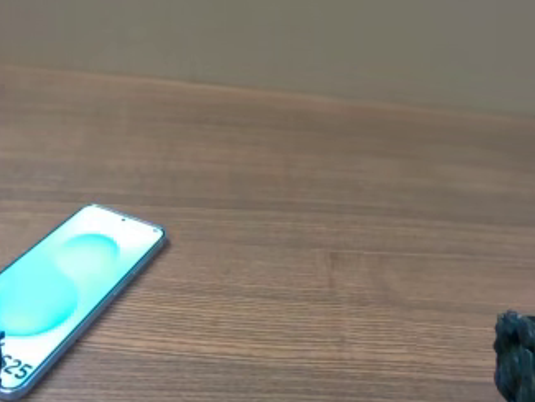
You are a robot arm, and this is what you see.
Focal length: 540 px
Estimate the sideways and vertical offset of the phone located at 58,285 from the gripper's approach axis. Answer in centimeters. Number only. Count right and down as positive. -12.0, 14.2
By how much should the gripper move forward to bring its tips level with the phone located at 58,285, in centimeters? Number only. 18.1
